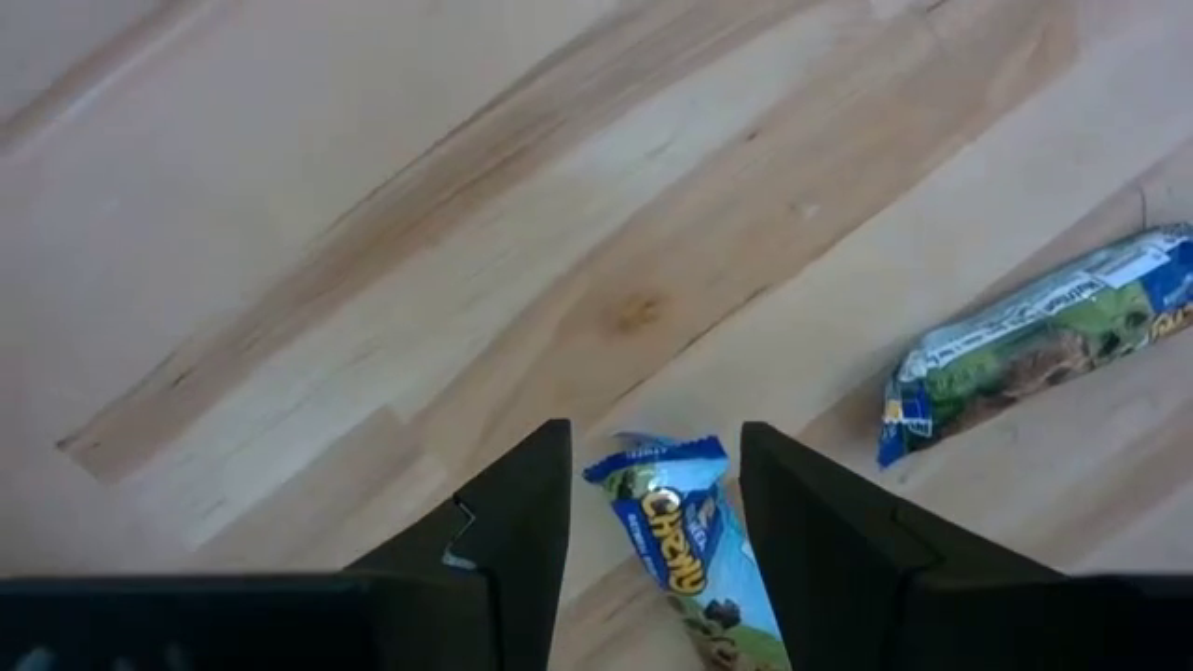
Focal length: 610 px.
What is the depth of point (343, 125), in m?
0.14
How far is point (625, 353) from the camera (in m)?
0.17
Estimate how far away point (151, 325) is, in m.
0.15
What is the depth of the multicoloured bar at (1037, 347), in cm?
18.3
